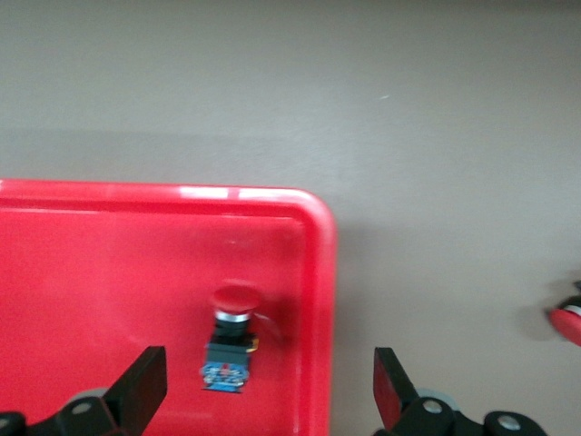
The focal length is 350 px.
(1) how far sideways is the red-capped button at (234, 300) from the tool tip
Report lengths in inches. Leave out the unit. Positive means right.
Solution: -1.5
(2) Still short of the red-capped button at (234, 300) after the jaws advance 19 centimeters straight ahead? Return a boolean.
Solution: False
